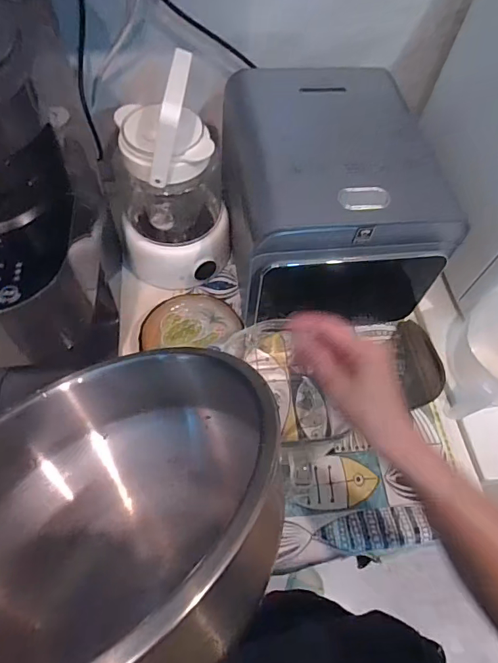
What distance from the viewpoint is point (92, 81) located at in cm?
62.8

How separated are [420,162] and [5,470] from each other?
0.553 metres

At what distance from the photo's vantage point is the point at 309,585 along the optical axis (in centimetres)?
117.2

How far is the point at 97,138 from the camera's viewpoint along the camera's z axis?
669mm

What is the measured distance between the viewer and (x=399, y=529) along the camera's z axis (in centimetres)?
51.9

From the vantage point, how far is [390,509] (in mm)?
529

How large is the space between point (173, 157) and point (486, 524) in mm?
476

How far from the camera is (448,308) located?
2.207 ft

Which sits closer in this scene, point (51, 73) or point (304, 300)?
point (51, 73)

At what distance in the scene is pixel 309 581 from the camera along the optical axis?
1.173 metres

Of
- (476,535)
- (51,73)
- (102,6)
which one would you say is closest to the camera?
(476,535)

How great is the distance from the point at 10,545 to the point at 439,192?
0.555 meters

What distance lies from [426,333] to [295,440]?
0.264m

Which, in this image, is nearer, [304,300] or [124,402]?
[124,402]

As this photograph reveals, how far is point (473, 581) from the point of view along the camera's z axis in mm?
343

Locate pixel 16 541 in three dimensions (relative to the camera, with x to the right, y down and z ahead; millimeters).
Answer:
(-161, 146, 301)

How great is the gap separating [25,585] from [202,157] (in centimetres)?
45.0

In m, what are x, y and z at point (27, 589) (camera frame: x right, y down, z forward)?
(-0.150, 0.174, 0.293)

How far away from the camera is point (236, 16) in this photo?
0.619 metres

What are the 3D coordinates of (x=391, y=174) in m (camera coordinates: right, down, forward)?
(0.174, -0.192, 0.529)

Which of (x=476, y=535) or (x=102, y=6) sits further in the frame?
(x=102, y=6)

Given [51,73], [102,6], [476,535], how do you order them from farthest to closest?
[102,6] → [51,73] → [476,535]

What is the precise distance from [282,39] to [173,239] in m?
0.354
